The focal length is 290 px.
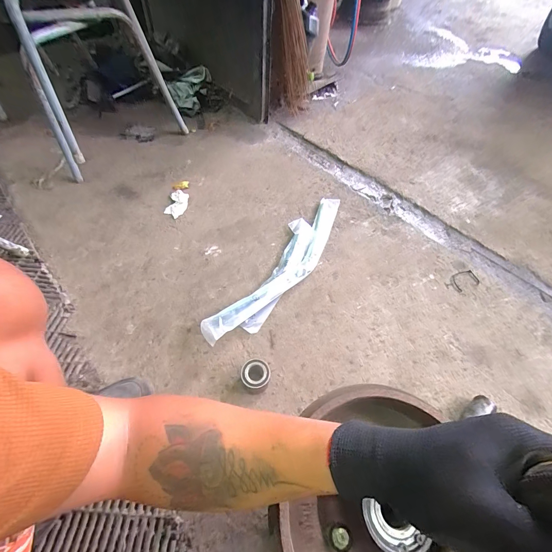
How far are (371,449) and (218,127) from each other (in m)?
1.203

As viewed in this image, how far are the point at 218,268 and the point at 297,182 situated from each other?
419 mm

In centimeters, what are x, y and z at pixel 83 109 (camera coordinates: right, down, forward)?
(-79.6, -68.7, 120.7)

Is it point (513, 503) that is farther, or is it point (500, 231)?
point (500, 231)

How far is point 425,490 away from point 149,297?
65.5cm

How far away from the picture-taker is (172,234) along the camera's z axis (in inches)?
32.25

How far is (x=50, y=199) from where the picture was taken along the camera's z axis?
0.872 meters

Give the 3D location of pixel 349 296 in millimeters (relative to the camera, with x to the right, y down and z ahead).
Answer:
(185, 51, 733)

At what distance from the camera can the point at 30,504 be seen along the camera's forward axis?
0.175 metres

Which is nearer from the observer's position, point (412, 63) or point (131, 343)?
point (131, 343)

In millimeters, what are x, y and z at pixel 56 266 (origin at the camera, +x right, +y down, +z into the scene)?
(-537, -23, 715)

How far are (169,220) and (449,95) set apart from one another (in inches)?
56.97

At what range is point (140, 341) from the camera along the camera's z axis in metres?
0.633

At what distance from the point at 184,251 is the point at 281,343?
1.170 ft

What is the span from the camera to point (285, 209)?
90.2cm

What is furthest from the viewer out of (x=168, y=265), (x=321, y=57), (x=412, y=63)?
(x=412, y=63)

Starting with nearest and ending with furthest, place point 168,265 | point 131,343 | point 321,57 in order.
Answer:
point 131,343, point 168,265, point 321,57

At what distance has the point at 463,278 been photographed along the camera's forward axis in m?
0.785

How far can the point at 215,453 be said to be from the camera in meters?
0.227

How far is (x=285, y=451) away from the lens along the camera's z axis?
21.7 cm

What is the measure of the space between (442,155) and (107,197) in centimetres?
117.6

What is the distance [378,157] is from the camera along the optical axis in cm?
108.4

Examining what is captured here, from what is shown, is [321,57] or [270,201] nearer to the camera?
[270,201]
